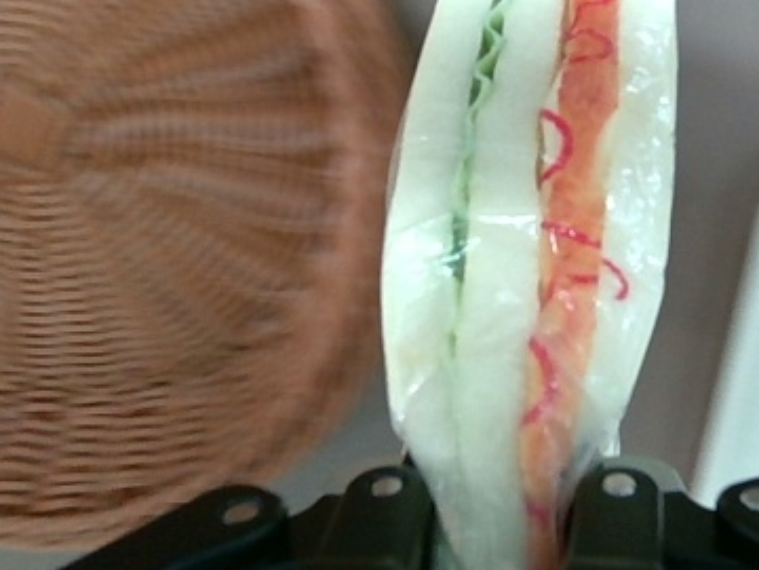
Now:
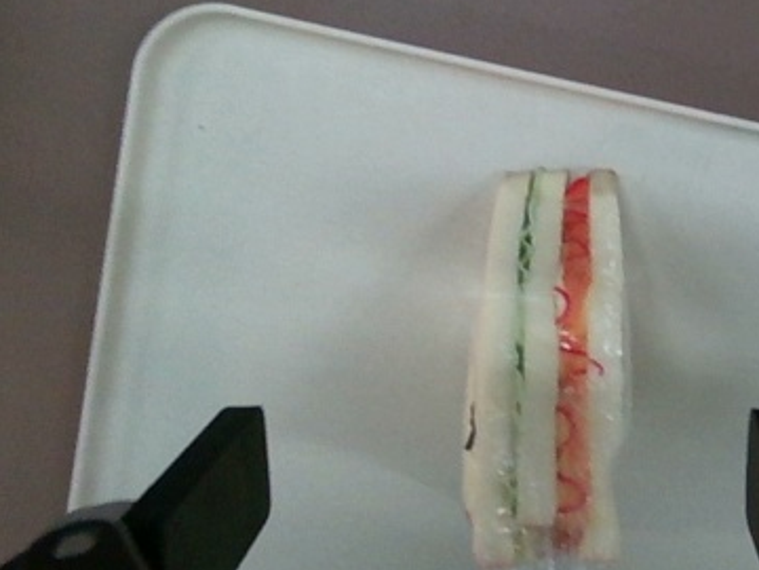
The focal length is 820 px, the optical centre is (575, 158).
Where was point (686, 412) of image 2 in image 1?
out of view
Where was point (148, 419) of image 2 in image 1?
hidden
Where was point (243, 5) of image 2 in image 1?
out of view
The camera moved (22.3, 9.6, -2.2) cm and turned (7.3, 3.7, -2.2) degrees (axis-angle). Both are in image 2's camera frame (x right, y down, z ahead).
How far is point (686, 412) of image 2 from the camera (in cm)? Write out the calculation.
Match in image 1: out of view, so can't triangulate
Estimated depth: about 35.4 cm
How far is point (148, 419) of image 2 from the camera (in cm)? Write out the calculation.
Match in image 1: hidden, so can't triangulate
Estimated depth: about 34.7 cm
